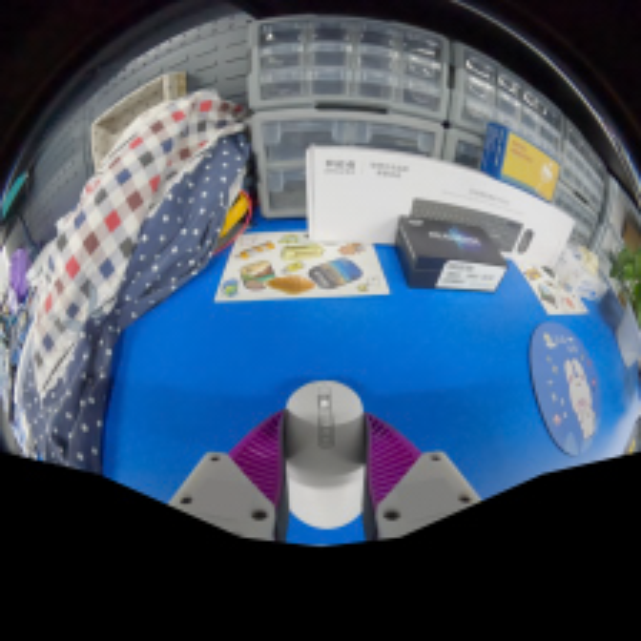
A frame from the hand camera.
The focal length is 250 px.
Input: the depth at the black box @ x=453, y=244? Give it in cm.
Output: 27.4
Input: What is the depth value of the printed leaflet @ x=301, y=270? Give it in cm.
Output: 31.3
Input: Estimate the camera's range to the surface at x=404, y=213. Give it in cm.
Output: 30.8
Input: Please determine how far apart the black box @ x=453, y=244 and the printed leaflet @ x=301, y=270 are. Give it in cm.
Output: 19.8
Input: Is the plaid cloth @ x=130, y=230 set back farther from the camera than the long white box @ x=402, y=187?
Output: No.
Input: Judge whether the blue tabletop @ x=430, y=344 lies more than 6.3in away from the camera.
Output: Yes.
